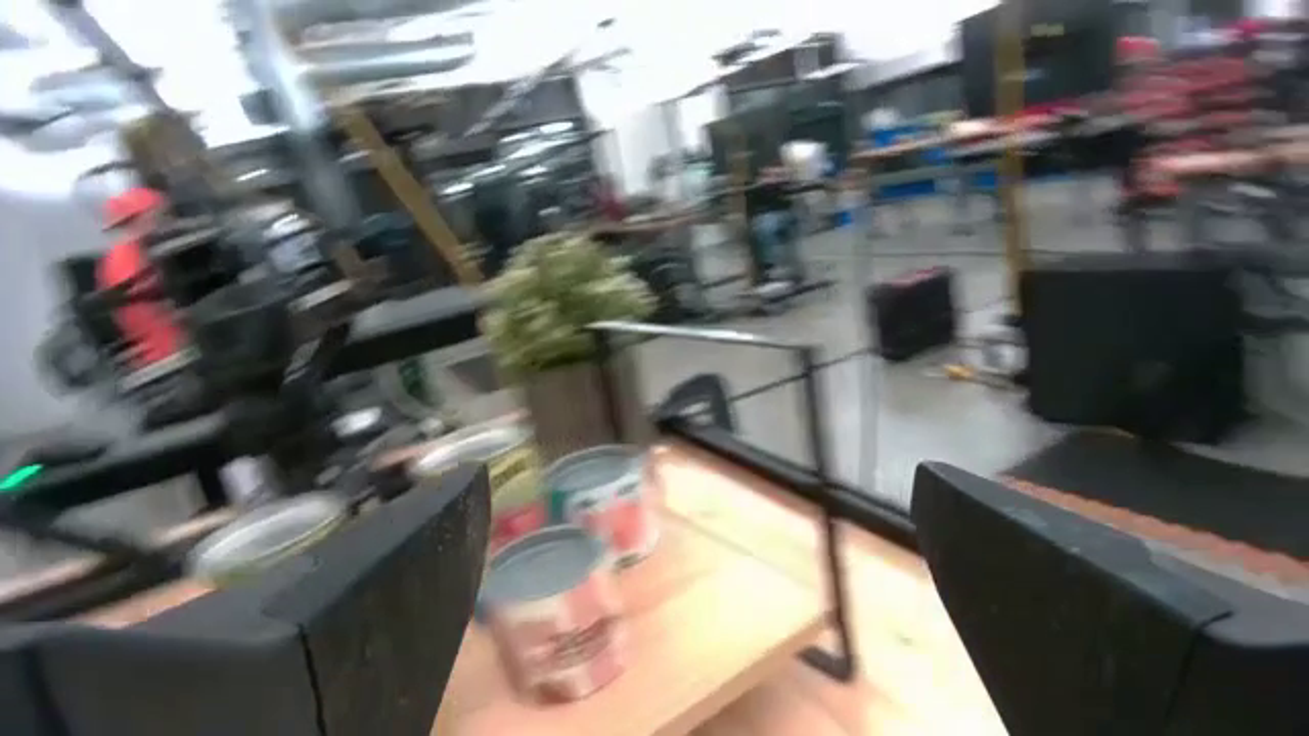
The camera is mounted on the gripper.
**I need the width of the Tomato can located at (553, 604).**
5.9 centimeters

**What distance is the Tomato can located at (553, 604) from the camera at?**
28.6 centimeters

